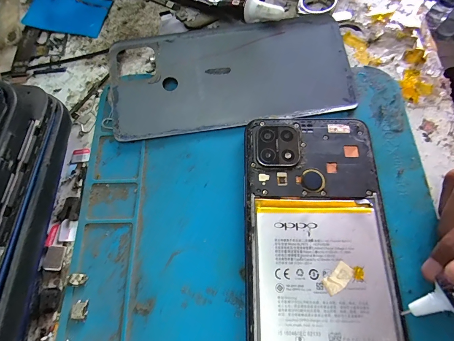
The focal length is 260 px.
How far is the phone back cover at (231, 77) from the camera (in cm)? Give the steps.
Edge pixels: (107, 93), (347, 59)
Physical size ≈ 16.2 cm
Size in pixels = √((347 − 107)² + (93 − 59)²) = 242 px
Distance from the camera = focal length × physical size ÷ size in pixels = 260 × 16.2 ÷ 242 = 17.4 cm
